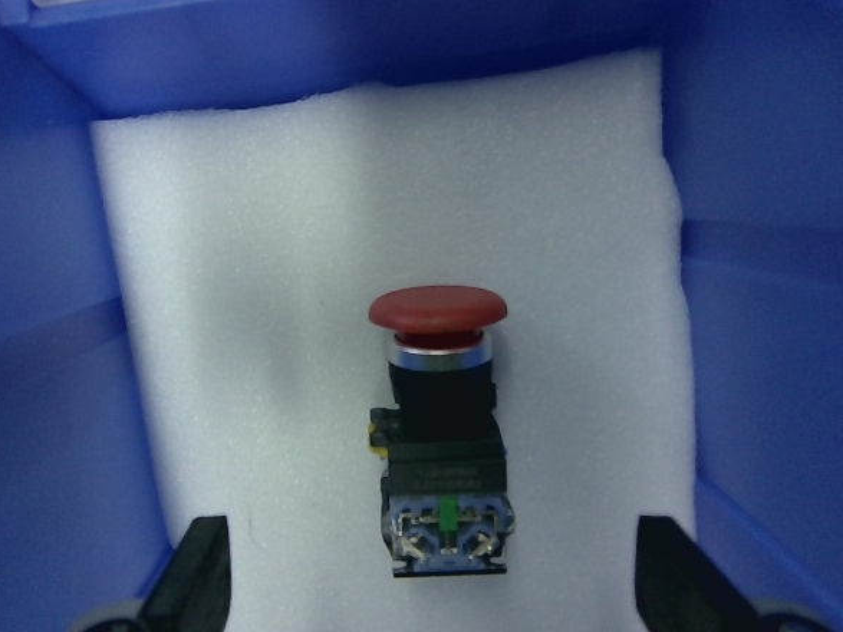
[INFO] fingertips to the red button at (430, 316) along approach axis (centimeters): 1.7
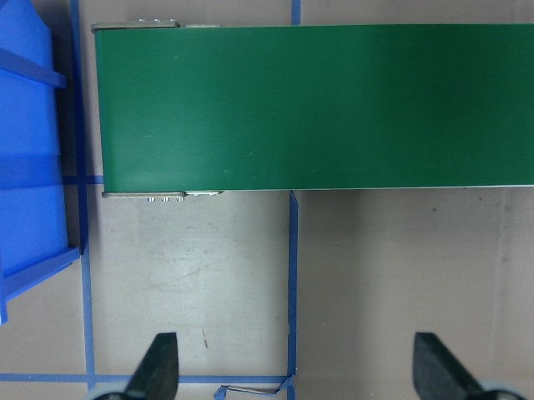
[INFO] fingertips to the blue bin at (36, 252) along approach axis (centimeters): 21.5
